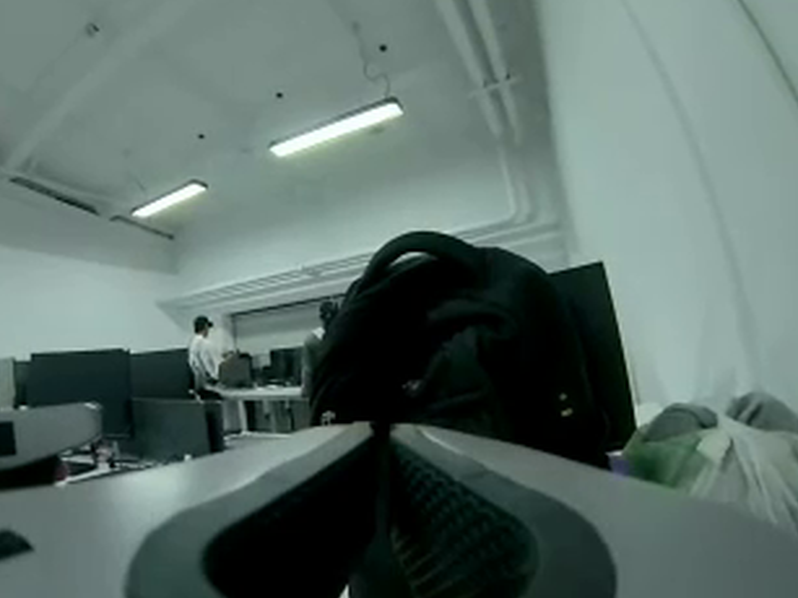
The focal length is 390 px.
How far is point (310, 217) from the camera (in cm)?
415.1
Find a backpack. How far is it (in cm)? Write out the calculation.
Position in the image: (450, 334)
Opposite edges: (333, 321), (582, 360)
Apparent size = √((582 − 333)² + (360 − 321)²) = 252 px
Actual size ≈ 28.0 cm
Depth = focal length × actual size ÷ apparent size = 390 × 28.0 ÷ 252 = 43.3 cm
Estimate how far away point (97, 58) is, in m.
2.35
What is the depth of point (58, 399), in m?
1.32
